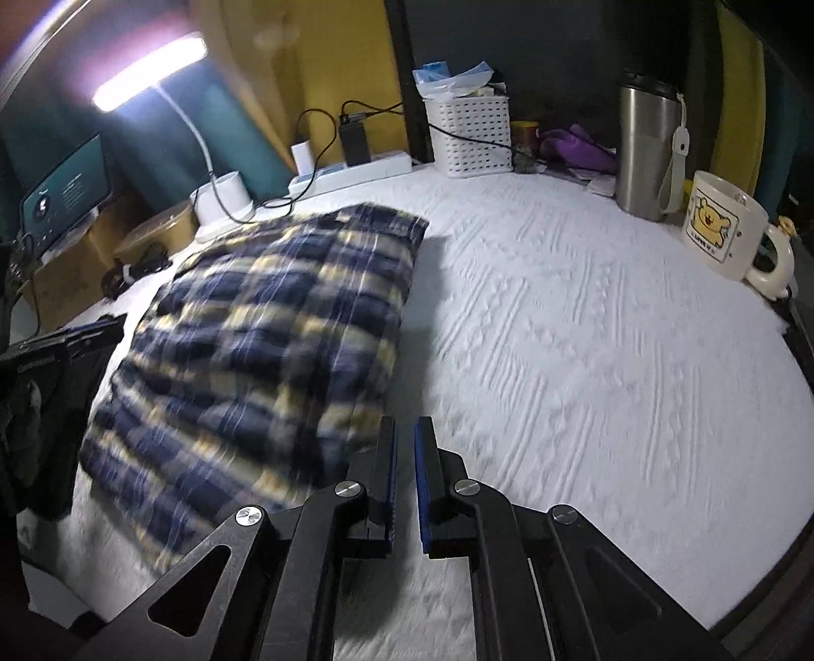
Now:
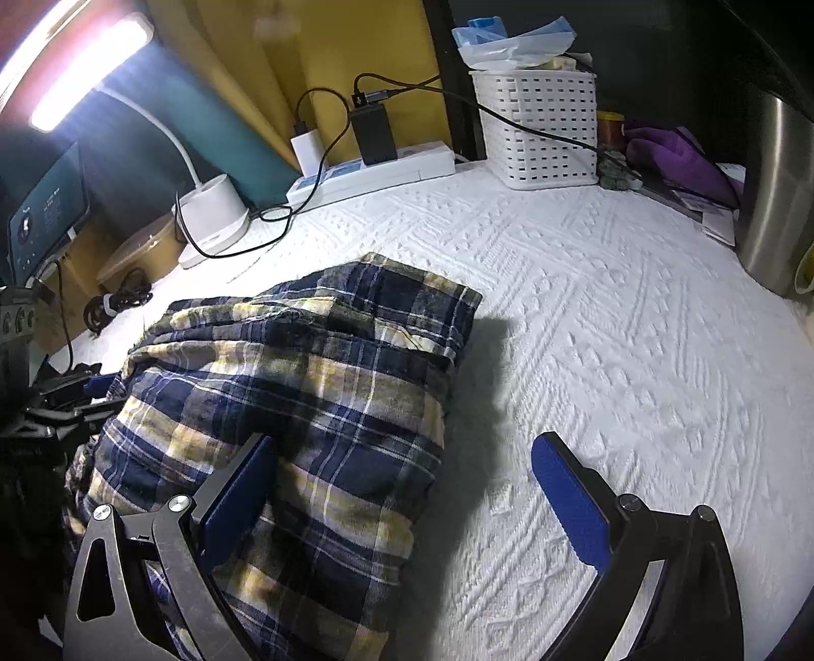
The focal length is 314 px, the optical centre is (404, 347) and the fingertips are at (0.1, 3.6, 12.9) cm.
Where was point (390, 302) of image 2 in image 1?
[379, 220]
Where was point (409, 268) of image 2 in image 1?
[388, 208]
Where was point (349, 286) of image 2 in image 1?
[357, 213]
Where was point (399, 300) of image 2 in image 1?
[384, 219]
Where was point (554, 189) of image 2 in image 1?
[480, 176]
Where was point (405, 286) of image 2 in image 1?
[387, 214]
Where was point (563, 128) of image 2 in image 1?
[485, 135]
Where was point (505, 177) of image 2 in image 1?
[446, 171]
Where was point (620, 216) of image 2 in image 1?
[525, 187]
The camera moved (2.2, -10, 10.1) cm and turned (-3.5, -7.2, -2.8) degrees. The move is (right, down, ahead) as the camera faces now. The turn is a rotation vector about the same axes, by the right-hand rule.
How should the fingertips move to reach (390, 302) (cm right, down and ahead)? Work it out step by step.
In image 1: (379, 220)
Lens distortion: too large to triangulate
Estimated depth ≈ 13.6 cm
Right of the camera = (x − centre x) × depth / focal length = (390 − 404) × 13.6 / 314 = -0.6 cm
Down from the camera = (y − centre y) × depth / focal length = (302 − 347) × 13.6 / 314 = -1.9 cm
Offset = (right, down, depth) − fingertips = (-0.6, -1.9, 13.6) − (0.1, 3.6, 12.9) = (-0.7, -5.5, 0.7) cm
If I closed now, would that point be between the fingertips? no
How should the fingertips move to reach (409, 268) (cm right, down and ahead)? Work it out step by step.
In image 1: (388, 208)
Lens distortion: too large to triangulate
Estimated depth ≈ 14.3 cm
Right of the camera = (x − centre x) × depth / focal length = (409 − 404) × 14.3 / 314 = 0.2 cm
Down from the camera = (y − centre y) × depth / focal length = (268 − 347) × 14.3 / 314 = -3.6 cm
Offset = (right, down, depth) − fingertips = (0.2, -3.6, 14.3) − (0.1, 3.6, 12.9) = (0.1, -7.2, 1.4) cm
If I closed now, would that point be between the fingertips? no
